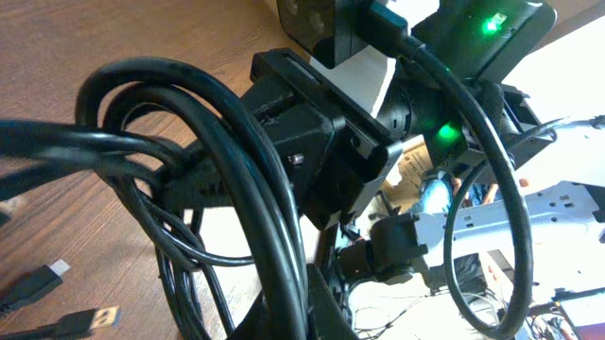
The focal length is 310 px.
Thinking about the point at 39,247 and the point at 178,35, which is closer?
the point at 39,247

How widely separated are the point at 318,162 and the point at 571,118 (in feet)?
0.739

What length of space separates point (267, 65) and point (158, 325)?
267 millimetres

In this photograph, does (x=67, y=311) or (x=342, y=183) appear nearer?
(x=342, y=183)

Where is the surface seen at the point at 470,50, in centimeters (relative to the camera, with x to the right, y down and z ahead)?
(9.2, -6.7, 16.9)

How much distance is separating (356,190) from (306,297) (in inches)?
3.91

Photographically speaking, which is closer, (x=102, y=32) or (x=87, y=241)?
(x=87, y=241)

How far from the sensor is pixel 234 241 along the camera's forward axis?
40.0 centimetres

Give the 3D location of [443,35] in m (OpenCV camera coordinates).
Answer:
(0.077, -0.074, 0.168)

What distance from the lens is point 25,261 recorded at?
239 millimetres

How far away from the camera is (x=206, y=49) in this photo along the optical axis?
0.525m

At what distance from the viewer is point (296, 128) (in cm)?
13.8

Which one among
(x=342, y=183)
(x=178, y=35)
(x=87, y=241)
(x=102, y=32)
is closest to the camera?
(x=342, y=183)

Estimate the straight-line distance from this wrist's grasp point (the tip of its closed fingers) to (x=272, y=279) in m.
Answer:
0.040

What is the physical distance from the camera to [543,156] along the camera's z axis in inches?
9.67

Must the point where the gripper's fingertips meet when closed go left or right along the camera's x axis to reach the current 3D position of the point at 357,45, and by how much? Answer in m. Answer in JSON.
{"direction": "right", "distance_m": 0.025}

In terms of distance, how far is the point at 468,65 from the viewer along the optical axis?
176 mm

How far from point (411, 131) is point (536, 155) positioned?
10.9 centimetres

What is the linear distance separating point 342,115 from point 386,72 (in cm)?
3.0

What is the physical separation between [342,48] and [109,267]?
0.283 m

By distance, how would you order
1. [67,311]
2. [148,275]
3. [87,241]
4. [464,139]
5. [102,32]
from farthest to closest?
[102,32] > [148,275] > [87,241] > [67,311] > [464,139]

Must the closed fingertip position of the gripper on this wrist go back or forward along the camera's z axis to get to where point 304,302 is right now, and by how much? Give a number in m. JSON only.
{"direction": "back", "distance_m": 0.029}

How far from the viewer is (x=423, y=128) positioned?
21.6 cm

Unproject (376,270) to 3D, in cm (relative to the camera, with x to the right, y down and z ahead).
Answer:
(10.8, 14.7, 45.0)

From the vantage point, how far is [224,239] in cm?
38.8

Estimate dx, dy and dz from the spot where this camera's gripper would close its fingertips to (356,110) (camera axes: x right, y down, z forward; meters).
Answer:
(0.027, -0.064, 0.056)

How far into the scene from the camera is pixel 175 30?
0.485m
